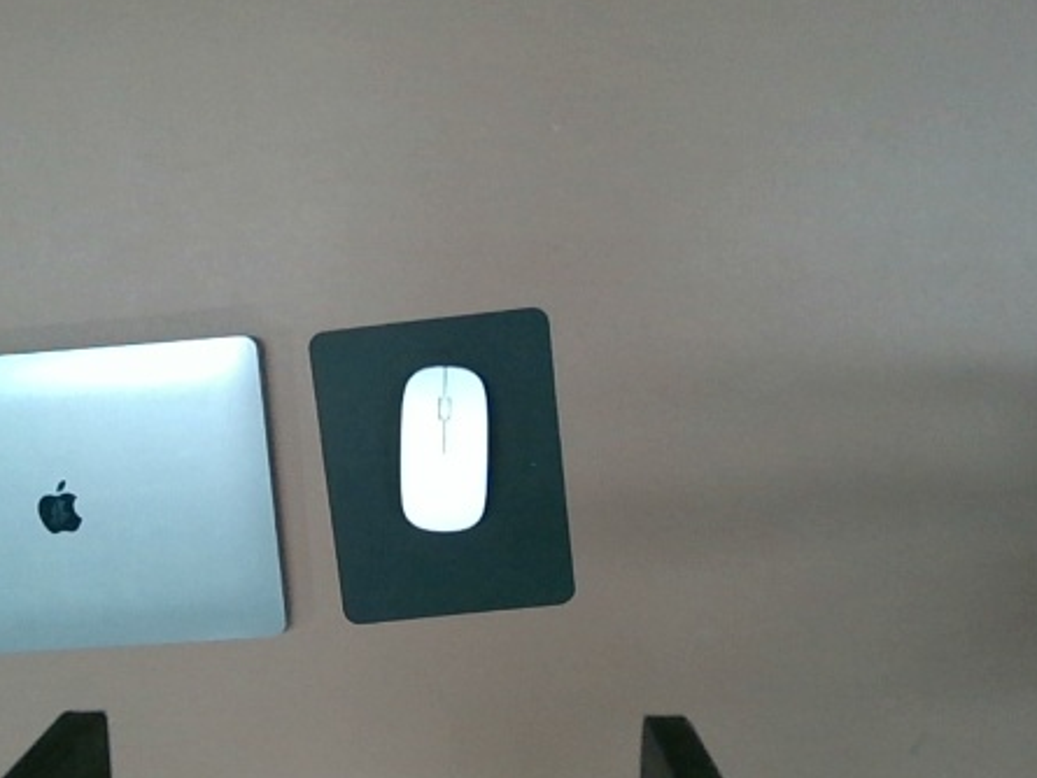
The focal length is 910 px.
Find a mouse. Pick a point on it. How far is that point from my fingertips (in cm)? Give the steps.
Where the fingertips would meet: pixel (374, 761), depth ≈ 16.4 cm
Mouse: pixel (446, 448), depth ≈ 61.1 cm
Forward = object depth - fingertip depth = 61.1 - 16.4 = 44.7 cm
Right of the fingertips ≈ 2.0 cm
Down from the fingertips ≈ -4.3 cm
Straight-line distance = √(forward² + right² + down²) = √(44.7² + 2.0² + (-4.3)²) = 45.0 cm
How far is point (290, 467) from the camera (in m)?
0.633
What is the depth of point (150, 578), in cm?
63.8
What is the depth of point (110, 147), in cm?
60.8
